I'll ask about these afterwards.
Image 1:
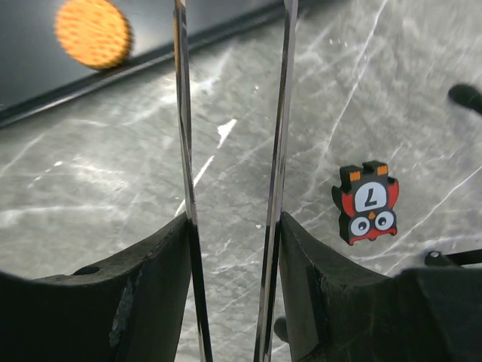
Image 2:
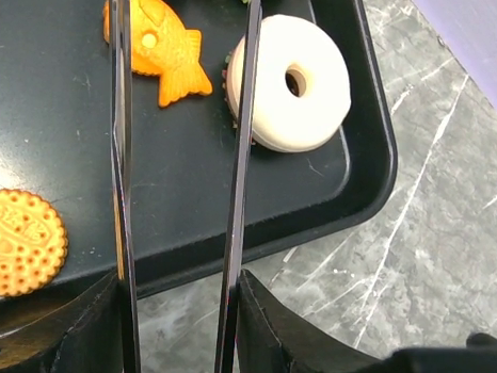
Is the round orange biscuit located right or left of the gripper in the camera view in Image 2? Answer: left
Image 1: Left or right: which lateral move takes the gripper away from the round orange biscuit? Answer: right
